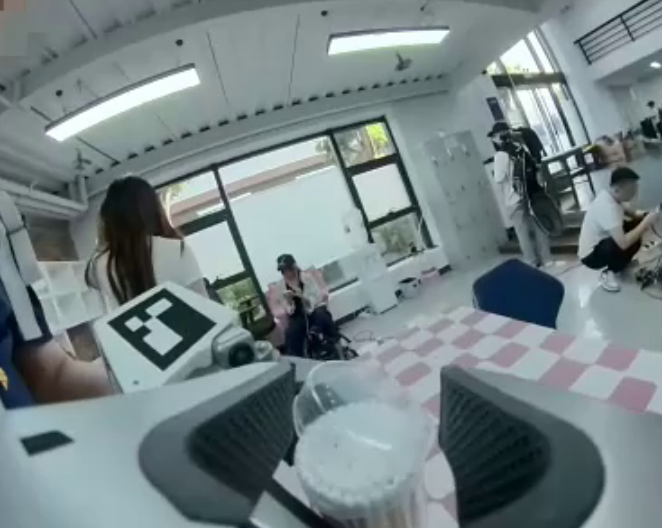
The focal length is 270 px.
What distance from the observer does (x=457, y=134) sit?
3.22 m

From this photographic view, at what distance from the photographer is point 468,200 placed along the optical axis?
331.9 centimetres

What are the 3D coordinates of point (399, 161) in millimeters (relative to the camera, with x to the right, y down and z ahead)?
(1044, -1585, 3903)

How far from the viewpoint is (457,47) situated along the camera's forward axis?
268.2 centimetres

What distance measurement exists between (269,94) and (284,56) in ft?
2.16

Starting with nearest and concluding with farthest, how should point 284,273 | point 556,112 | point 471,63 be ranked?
1. point 284,273
2. point 471,63
3. point 556,112

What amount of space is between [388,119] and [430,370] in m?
4.01

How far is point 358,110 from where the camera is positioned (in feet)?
11.62

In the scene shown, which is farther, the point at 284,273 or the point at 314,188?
the point at 314,188

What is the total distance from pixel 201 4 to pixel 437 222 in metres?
3.60

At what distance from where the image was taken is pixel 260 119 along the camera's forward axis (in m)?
3.16

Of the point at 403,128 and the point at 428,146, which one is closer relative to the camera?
the point at 428,146

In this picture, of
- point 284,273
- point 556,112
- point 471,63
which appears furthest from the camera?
point 556,112

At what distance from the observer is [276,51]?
2065 mm

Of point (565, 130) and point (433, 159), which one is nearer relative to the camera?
point (433, 159)

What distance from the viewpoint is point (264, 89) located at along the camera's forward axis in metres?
2.64

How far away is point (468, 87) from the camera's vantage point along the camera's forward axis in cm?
367.7

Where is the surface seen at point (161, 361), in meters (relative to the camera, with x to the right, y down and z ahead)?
(-0.099, 0.058, 0.146)

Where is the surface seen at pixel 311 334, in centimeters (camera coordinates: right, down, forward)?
(-18.9, 65.5, 252.2)

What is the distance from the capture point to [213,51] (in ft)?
5.82

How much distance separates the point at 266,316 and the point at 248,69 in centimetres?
288.6

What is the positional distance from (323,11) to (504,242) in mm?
3600

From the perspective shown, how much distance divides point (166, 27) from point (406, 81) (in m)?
3.38
